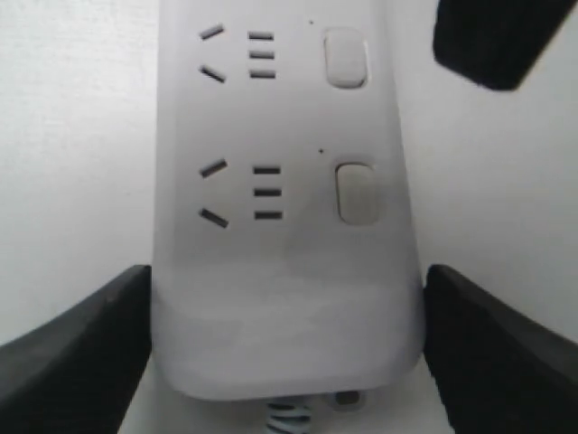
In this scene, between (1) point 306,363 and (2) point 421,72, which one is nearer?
(1) point 306,363

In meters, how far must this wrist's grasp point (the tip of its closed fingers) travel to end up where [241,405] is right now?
0.034

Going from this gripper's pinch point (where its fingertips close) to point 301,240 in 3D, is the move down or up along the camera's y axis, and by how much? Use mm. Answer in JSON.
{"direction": "up", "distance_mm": 20}

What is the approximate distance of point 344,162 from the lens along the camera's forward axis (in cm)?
12.7

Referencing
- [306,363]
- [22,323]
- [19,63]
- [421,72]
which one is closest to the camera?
[306,363]

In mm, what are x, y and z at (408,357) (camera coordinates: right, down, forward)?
(31, 40, 113)

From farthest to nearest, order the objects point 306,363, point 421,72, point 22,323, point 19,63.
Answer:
point 421,72
point 19,63
point 22,323
point 306,363

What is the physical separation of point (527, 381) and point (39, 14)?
176 mm

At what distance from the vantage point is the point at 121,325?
0.325 ft

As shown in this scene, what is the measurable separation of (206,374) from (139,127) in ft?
0.275

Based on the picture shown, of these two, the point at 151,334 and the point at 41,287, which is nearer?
the point at 151,334

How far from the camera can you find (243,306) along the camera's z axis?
4.32 inches

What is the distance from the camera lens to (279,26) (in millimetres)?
138

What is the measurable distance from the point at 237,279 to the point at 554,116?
0.143 meters

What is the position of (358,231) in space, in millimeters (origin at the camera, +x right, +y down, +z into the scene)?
(19, 9, 121)

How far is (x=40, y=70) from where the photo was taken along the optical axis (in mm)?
149

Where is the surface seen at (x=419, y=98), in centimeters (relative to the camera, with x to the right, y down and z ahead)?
(5.0, -3.7, 16.8)

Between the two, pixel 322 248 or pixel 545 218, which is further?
pixel 545 218

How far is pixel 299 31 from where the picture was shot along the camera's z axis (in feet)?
0.453

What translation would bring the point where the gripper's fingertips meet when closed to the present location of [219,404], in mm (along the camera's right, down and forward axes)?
(-21, 28, 10)

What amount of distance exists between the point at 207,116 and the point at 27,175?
0.202ft

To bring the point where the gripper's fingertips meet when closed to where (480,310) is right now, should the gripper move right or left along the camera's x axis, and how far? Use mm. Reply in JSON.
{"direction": "right", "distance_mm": 38}

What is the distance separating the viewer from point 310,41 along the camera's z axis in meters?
0.138

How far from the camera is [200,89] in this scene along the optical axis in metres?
0.128

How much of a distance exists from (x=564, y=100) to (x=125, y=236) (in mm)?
173

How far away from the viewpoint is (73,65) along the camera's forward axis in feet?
0.496

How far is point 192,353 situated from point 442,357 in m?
0.061
